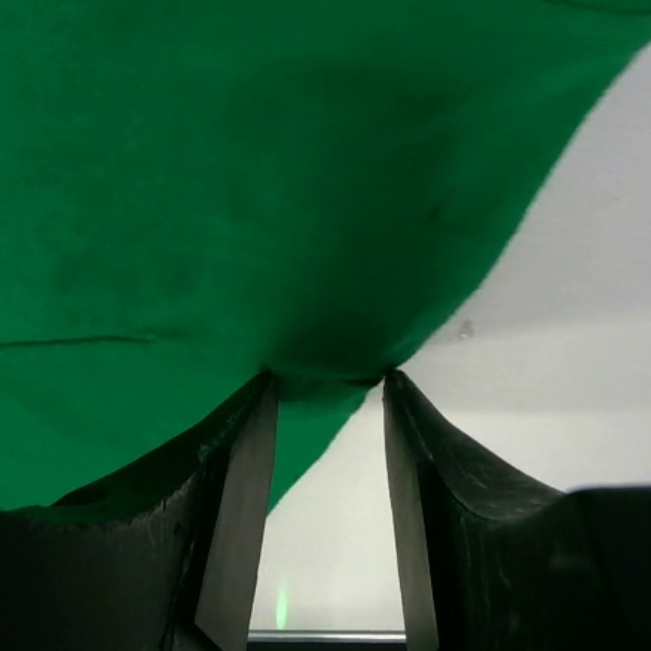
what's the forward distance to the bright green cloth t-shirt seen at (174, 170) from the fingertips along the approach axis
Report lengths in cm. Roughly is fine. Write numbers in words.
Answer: Two centimetres.
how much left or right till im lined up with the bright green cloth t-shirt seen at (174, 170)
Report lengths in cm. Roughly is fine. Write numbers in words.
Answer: Three centimetres left.
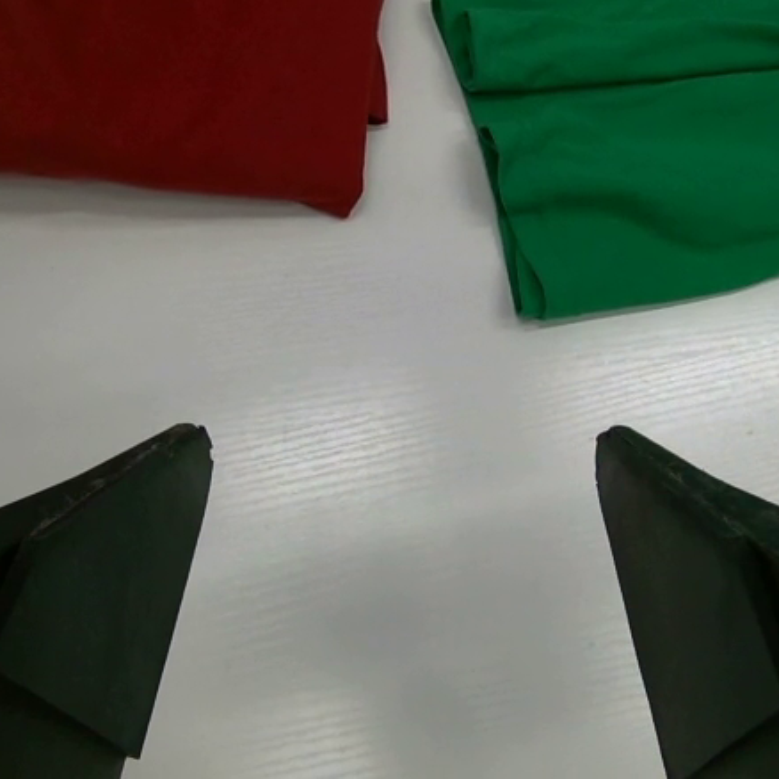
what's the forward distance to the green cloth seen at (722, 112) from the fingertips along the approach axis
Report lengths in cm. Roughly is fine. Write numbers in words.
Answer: Twenty-four centimetres.
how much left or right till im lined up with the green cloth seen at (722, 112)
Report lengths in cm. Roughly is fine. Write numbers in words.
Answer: Sixteen centimetres right.
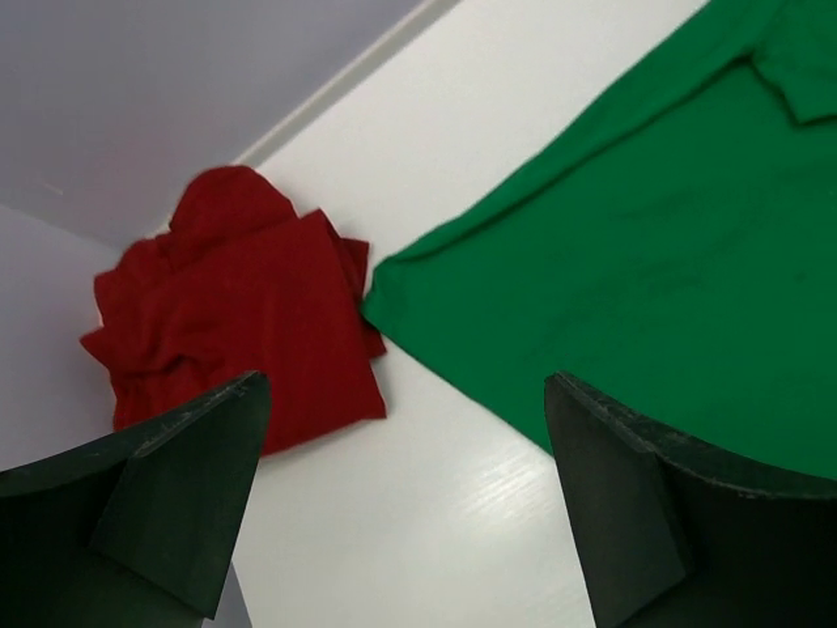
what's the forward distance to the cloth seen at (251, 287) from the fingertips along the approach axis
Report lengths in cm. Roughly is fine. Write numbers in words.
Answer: Twenty-one centimetres.
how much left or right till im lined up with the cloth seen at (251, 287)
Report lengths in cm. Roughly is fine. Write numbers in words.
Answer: Thirteen centimetres left.
